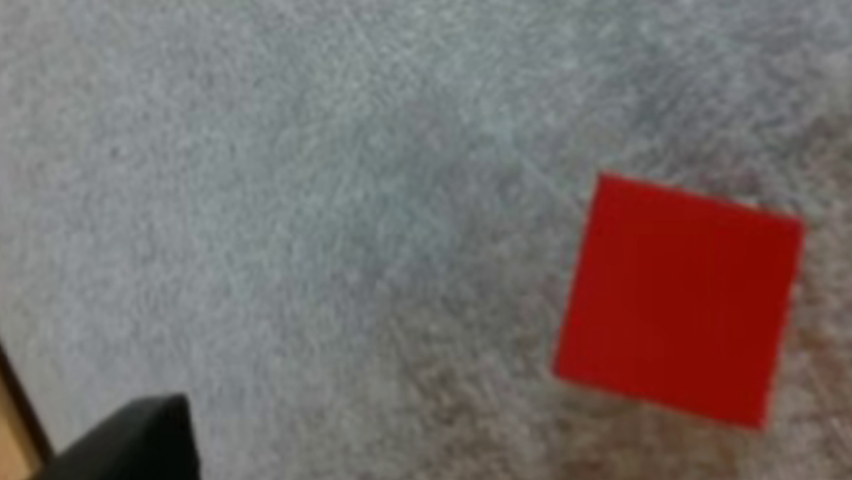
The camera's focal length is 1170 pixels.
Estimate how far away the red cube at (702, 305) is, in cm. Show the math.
Real size: about 3.8 cm
Endpoints: (574, 275), (785, 325)
Size in the image = sqrt((785 - 574)^2 + (325 - 275)^2) = 217 px
Depth = focal length * real size / size in the image = 1170 * 3.8 / 217 = 20.5 cm
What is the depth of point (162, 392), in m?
0.256
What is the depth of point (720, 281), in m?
0.210
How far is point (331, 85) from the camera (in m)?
0.262
